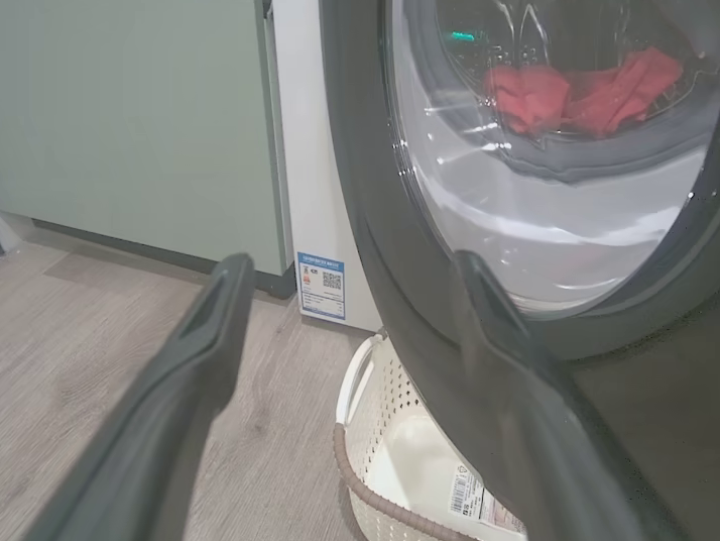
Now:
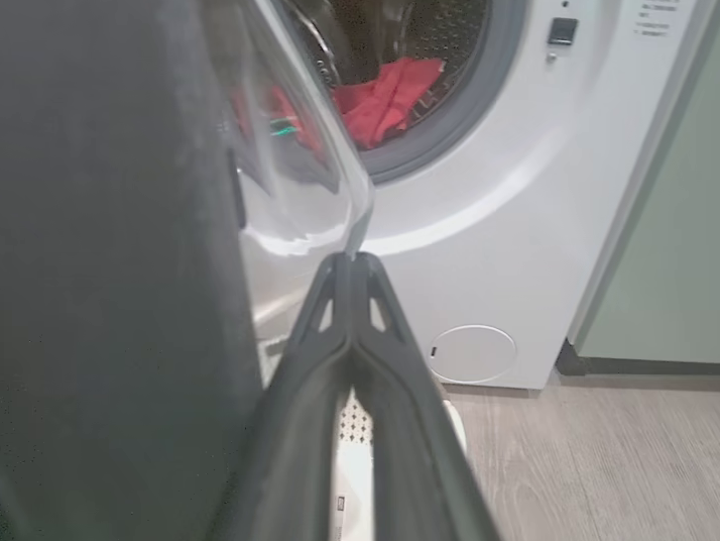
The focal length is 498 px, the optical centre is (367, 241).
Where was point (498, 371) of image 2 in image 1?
hidden
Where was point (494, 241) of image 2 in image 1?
out of view
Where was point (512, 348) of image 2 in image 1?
out of view
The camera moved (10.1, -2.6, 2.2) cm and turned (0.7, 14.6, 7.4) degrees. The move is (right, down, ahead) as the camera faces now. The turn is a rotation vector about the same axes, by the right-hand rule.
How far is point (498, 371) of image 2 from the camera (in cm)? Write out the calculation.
Match in image 1: hidden, so can't triangulate
Depth ≈ 68.5 cm
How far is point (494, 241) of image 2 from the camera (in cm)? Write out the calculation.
Match in image 1: out of view, so can't triangulate
Depth ≈ 55.2 cm
